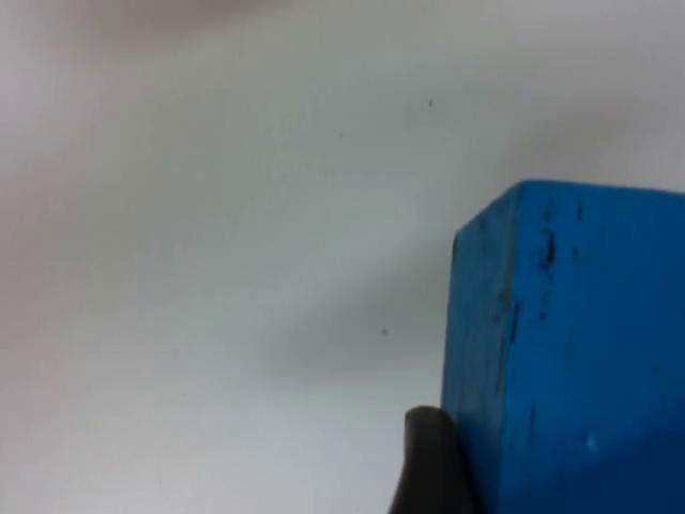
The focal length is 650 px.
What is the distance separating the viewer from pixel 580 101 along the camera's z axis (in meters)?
0.247

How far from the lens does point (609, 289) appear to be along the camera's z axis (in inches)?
3.37

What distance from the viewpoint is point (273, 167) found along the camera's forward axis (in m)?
0.241

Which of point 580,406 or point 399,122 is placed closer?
point 580,406

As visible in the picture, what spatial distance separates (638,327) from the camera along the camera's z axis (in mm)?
86

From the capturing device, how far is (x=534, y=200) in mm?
87

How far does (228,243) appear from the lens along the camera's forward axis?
0.239 meters

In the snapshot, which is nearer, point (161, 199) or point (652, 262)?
point (652, 262)

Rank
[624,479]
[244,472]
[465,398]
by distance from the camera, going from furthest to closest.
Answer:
[244,472]
[465,398]
[624,479]

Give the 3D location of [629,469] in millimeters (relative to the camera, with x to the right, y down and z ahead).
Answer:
(37, 25, 84)

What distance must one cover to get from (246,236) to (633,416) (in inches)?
6.84

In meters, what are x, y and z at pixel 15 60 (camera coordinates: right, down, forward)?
(-0.117, -0.078, 0.237)

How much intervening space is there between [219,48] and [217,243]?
0.072 meters

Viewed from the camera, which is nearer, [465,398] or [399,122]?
[465,398]

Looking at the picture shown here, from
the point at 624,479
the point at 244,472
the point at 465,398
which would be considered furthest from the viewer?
the point at 244,472

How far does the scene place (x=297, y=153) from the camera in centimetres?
24.1

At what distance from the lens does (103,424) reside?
0.767 ft

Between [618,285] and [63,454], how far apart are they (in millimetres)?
208

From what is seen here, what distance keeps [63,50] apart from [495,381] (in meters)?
0.215

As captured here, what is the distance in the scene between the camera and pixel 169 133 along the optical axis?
239mm

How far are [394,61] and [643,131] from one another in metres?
0.097

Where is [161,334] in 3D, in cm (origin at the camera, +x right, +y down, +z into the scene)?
(-6.5, 2.1, 23.6)
